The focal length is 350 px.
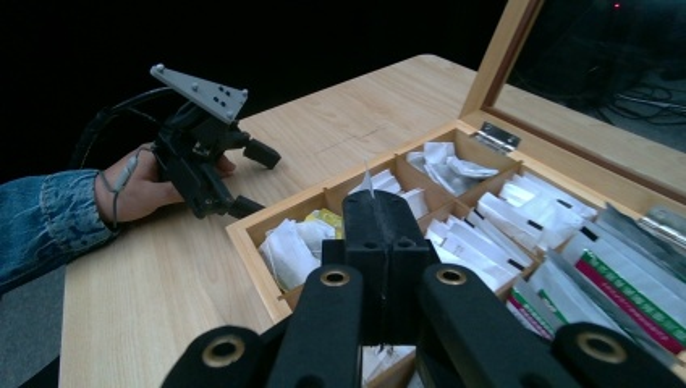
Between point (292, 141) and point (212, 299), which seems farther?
point (292, 141)

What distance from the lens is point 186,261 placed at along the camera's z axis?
0.334 meters

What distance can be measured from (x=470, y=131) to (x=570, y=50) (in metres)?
1.544

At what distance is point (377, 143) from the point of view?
44.0 cm

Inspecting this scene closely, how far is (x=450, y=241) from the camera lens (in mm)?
229

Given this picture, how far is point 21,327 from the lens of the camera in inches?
39.83

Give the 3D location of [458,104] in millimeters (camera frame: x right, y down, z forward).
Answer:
(163, -127, 488)

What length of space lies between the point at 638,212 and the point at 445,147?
0.469ft

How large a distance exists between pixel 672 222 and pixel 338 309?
0.828ft

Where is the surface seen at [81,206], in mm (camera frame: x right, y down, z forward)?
(-239, 10, 321)

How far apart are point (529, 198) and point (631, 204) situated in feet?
0.195

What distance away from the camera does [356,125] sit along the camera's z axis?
47.5 centimetres

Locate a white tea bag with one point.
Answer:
(369,183)

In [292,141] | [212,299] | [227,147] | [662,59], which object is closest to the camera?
[212,299]

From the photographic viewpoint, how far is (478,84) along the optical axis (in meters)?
0.311

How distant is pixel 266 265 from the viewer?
0.227 meters

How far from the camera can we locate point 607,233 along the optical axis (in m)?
0.200

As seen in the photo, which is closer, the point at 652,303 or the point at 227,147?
the point at 652,303
